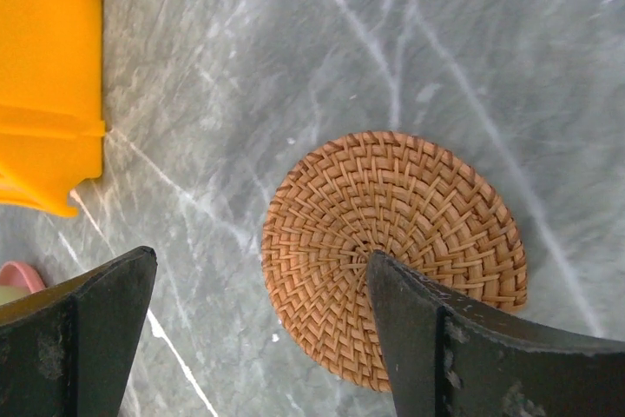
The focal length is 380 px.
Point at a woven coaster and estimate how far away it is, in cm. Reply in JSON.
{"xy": [381, 193], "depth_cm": 14.5}
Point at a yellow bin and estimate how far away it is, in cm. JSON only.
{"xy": [5, 123], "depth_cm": 19.5}
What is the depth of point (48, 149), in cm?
21.6
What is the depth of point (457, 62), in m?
0.14
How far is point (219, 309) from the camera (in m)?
0.21
